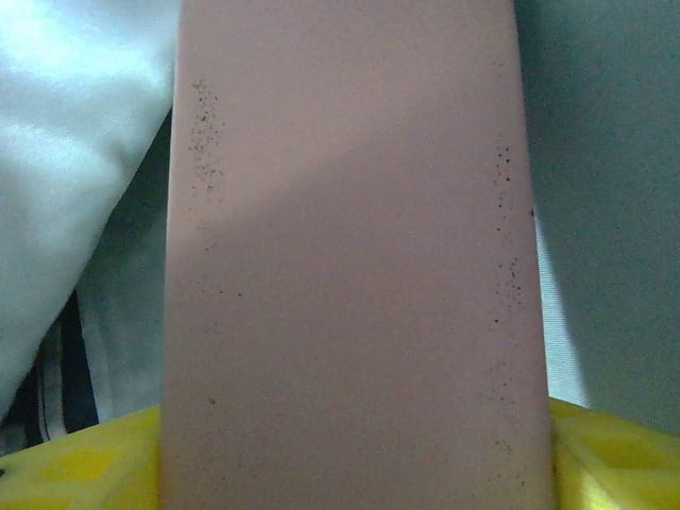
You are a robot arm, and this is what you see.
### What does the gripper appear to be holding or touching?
A pinkish, flat-sided object

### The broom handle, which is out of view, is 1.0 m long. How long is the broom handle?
1.0 m

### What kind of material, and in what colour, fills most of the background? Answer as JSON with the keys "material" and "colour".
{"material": "fabric", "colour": "pale bluish-grey"}

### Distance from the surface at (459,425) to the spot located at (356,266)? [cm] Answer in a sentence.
The straight-line distance between the spot located at (356,266) and the surface at (459,425) is 2.9 centimeters.

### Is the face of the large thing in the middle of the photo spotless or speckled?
Speckled with dark dots

